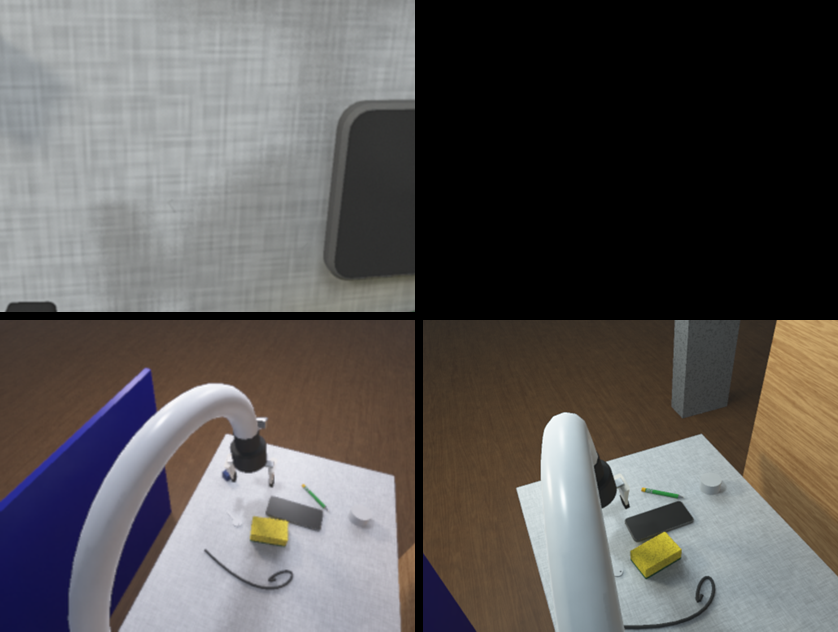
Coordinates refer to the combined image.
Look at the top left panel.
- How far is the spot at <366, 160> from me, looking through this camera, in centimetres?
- roughly 20.7 cm
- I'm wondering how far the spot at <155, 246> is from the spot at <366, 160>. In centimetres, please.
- roughly 8.3 cm
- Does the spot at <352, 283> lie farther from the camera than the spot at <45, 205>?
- yes
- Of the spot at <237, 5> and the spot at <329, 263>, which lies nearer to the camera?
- the spot at <237, 5>
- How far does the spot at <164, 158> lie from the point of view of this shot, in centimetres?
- roughly 20.1 cm
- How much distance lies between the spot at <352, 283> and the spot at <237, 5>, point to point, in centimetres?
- roughly 12.1 cm
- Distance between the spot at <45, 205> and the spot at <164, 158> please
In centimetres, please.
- roughly 4.4 cm
